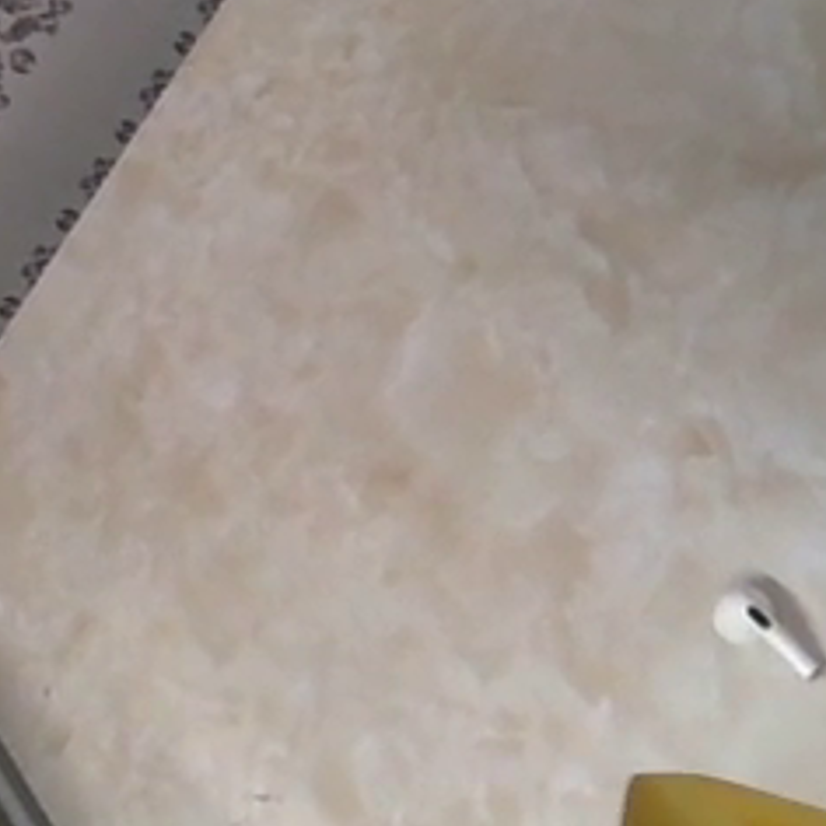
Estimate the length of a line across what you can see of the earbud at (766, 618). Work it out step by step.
Physical span: about 2.7 cm
Opposite edges: (722, 598), (813, 641)
Span in the image = sqrt((813 - 722)^2 + (641 - 598)^2) = 101 px
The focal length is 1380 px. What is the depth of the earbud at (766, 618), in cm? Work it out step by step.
Distance = focal length * physical span / span in the image = 1380 * 2.7 / 101 = 36.9 cm
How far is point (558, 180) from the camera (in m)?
0.506
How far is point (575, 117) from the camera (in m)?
0.511
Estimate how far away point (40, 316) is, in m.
0.699
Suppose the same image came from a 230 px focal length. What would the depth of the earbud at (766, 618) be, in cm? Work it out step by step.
Distance = focal length * physical span / span in the image = 230 * 2.7 / 101 = 6.1 cm
